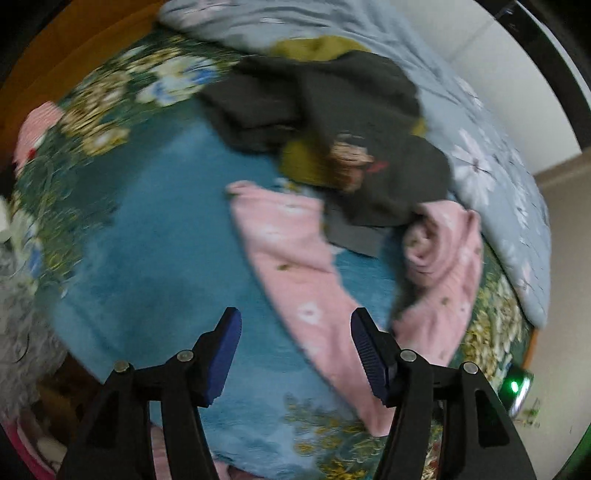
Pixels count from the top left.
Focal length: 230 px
1. From where this photo was taken, how far away is the teal bedspread located at (x=154, y=240)?
Close to 325 mm.
2. Say which is more distant from the camera: point (x=224, y=72) or point (x=174, y=270).
Point (x=224, y=72) sits farther back.
3. camera to point (x=342, y=263) distance pls
400 mm or so.
4. Give the depth of point (x=299, y=140) relative to the camera.
348 mm from the camera.
5. Point (x=461, y=133) is how far from the camera?
478 mm, roughly.
6. Depth reading at point (x=370, y=167)?
About 331 mm.
7. Where along the depth axis is point (x=239, y=251), counting from the camera?
About 359 mm.
